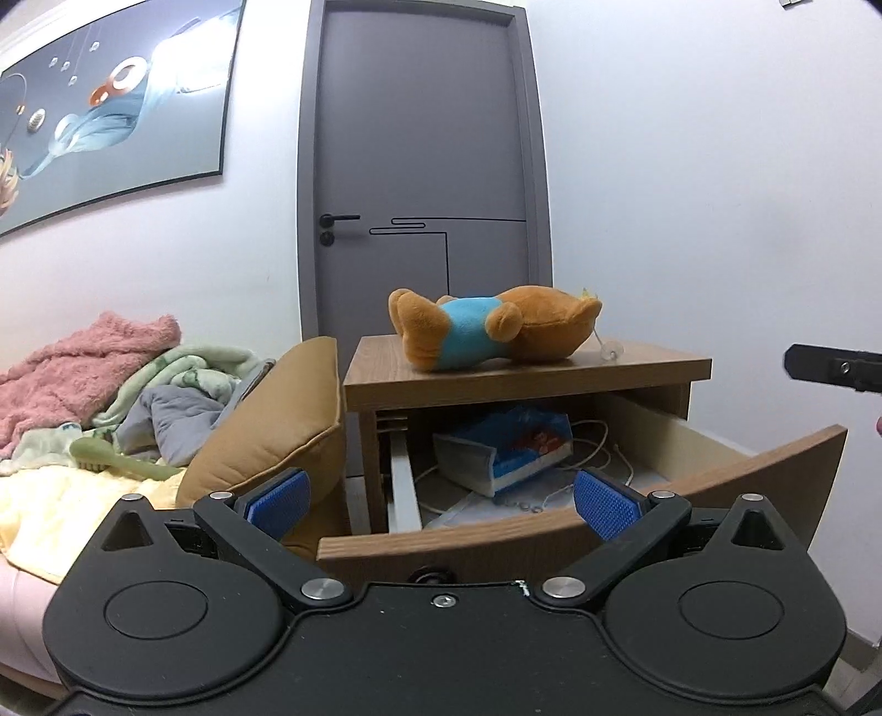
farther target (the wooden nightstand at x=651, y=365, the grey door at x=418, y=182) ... grey door
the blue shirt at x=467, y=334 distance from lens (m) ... 0.36
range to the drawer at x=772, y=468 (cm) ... 20
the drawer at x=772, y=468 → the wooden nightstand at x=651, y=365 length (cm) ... 20
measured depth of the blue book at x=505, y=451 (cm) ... 44
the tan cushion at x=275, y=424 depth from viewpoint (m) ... 0.32
